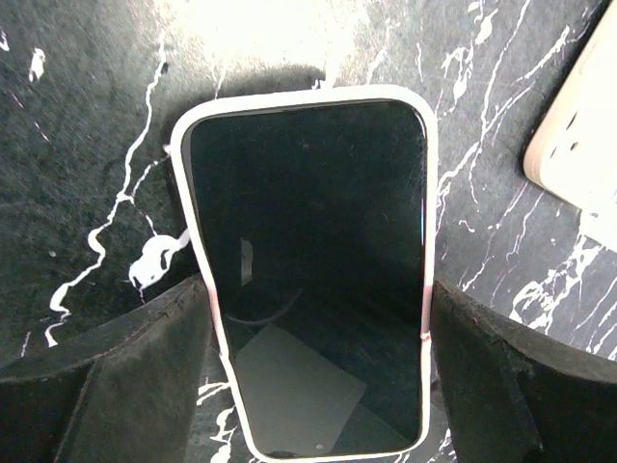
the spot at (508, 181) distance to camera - 197 mm
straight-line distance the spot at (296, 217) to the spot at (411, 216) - 36 mm
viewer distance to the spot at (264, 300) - 140 mm
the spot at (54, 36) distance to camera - 104 mm
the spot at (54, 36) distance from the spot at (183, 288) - 73 mm
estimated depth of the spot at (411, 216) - 128 mm
